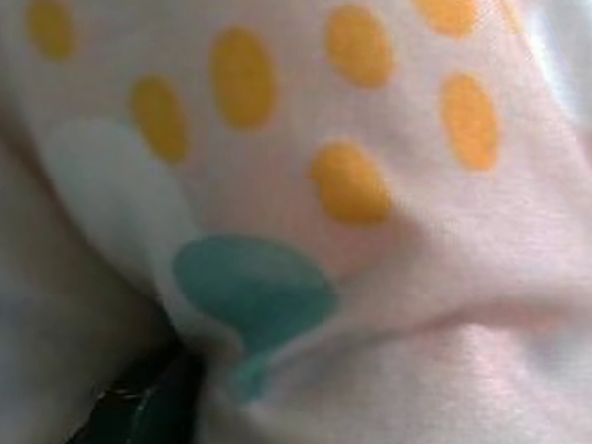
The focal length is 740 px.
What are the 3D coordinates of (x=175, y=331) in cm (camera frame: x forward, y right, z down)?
(9.6, -1.5, 1.4)

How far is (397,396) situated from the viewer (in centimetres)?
7.0

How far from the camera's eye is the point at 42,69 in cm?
7.8

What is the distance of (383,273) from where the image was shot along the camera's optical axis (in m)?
0.070

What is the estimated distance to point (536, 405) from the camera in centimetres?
7.2

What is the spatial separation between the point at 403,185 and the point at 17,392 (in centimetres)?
5.2

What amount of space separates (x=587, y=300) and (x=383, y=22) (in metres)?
0.037

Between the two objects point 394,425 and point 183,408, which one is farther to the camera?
point 183,408

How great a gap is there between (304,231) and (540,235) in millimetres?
24

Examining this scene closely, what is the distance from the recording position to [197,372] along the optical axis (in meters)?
0.092

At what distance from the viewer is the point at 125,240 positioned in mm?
81

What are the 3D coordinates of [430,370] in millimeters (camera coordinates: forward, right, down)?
(70, 13, 14)

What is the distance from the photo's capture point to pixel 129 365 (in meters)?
0.093

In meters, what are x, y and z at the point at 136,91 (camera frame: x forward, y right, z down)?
(0.073, -0.015, -0.013)

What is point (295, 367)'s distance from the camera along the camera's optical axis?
0.247ft

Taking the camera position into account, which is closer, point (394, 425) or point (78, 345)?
point (394, 425)

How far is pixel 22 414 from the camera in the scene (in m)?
0.086

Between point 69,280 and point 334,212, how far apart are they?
3.7cm
